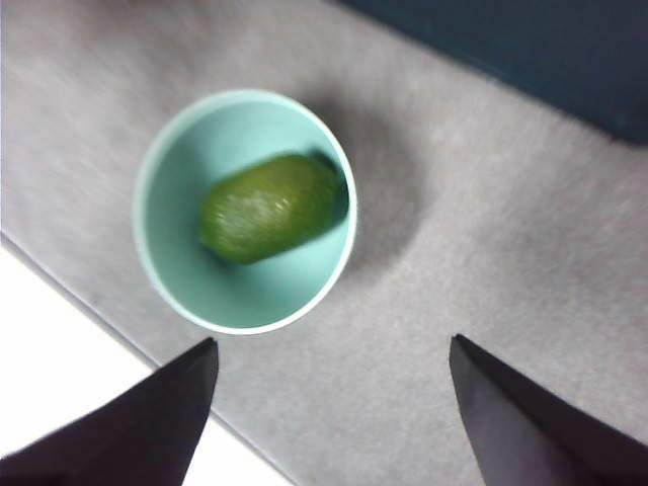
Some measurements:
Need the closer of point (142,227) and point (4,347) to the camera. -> Point (142,227).
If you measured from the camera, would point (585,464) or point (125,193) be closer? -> Point (585,464).
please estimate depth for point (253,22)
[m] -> 0.287 meters.
